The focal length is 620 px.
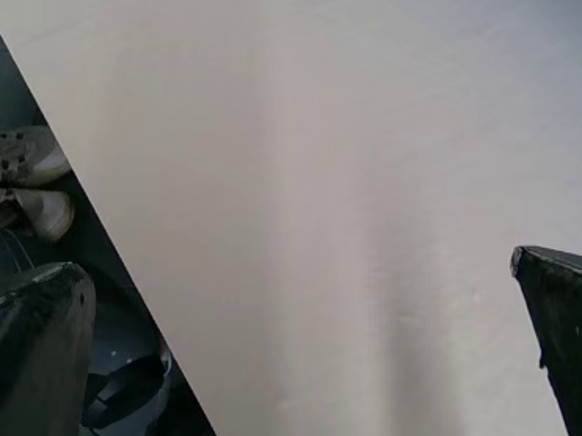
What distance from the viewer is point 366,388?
0.491 ft

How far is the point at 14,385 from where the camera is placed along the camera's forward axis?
6.6 cm

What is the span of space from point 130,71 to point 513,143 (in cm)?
12.0

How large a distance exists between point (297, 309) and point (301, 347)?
1.0 centimetres

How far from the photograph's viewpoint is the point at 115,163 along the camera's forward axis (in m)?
0.18

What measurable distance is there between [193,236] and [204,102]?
0.148 feet

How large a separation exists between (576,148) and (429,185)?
0.134 feet

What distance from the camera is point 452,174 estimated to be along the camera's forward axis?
0.563ft

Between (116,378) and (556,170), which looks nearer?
(556,170)

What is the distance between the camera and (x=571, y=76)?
0.18m

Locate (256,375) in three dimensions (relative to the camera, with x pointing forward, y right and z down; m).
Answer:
(0.154, -0.009, 0.039)

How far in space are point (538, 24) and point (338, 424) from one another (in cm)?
13.1

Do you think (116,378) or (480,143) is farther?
(116,378)

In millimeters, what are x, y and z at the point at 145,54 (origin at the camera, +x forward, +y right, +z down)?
(201, -48, -54)

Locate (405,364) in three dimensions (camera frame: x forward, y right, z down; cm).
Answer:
(15.1, 2.8, 3.6)

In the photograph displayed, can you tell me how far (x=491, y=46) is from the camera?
0.19 metres

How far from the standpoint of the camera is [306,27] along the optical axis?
0.649 ft

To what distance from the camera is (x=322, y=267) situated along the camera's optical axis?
0.539 feet

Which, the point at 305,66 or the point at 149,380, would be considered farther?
the point at 149,380

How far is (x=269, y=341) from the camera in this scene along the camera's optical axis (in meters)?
0.16
